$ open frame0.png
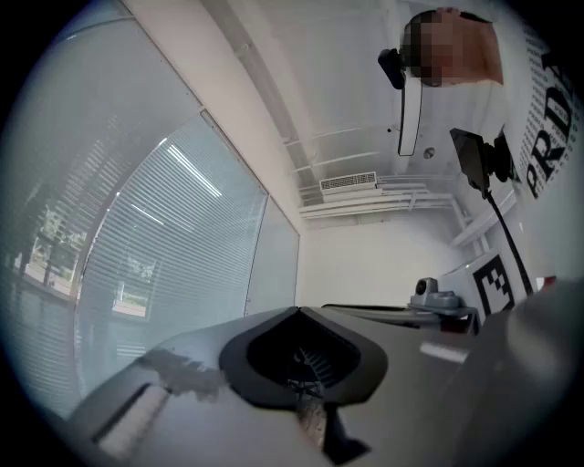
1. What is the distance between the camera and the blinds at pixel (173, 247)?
1.8ft
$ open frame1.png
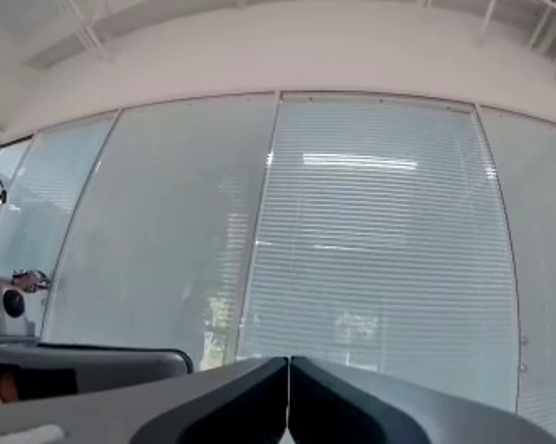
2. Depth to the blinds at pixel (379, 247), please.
2.7ft
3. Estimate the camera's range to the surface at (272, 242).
2.9ft
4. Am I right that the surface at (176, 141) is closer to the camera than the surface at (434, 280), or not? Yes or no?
no
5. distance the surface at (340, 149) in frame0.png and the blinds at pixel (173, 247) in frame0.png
7.7ft
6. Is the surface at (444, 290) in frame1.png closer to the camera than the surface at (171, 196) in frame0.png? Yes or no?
no
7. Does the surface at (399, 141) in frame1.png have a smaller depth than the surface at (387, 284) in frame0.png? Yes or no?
yes
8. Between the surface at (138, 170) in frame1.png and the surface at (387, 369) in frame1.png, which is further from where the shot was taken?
the surface at (138, 170) in frame1.png
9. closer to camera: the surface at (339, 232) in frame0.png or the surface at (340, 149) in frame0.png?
the surface at (340, 149) in frame0.png
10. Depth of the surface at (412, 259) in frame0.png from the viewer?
6.9ft
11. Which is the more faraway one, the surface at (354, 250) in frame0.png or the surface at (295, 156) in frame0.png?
the surface at (354, 250) in frame0.png
